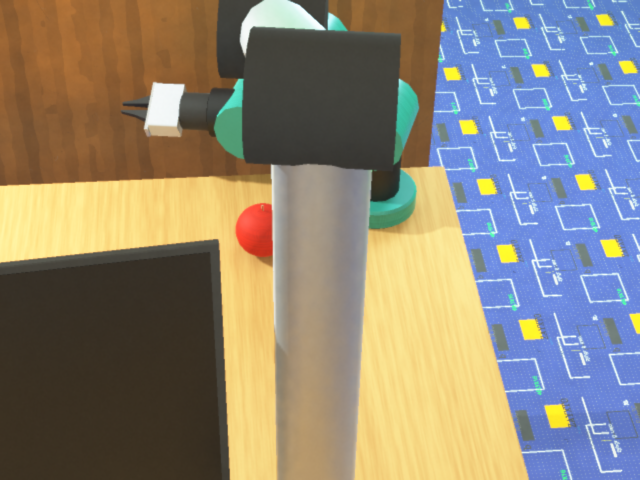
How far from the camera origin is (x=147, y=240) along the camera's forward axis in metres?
1.968

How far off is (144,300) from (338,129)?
1.209ft

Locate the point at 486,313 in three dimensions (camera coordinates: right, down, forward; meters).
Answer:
(0.402, 0.177, 3.090)

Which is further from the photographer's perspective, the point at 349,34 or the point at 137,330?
the point at 137,330

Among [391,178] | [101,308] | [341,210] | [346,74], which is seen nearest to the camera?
[346,74]

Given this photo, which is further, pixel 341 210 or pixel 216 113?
pixel 216 113

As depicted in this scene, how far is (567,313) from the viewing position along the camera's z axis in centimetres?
309.5

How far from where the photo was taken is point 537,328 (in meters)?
3.055

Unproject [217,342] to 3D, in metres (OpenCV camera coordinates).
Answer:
(-0.101, 0.101, 1.262)

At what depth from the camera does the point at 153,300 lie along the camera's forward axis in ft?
3.965

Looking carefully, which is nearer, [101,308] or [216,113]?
[101,308]

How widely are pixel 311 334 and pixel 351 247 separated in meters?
0.101

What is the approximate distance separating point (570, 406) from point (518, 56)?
142.9 cm

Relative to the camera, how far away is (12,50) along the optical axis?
6.861 feet

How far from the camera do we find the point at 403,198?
2.001m

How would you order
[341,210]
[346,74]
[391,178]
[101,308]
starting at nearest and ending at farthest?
1. [346,74]
2. [341,210]
3. [101,308]
4. [391,178]

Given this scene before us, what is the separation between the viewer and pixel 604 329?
10.027 feet

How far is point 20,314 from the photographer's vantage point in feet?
3.901

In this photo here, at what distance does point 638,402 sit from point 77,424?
1861 millimetres

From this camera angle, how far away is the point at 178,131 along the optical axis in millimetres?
2030

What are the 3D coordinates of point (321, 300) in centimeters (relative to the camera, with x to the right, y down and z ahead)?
(0.1, 5.0, 105.4)

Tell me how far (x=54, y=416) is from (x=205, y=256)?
0.822 ft

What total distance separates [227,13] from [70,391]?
1.364 ft
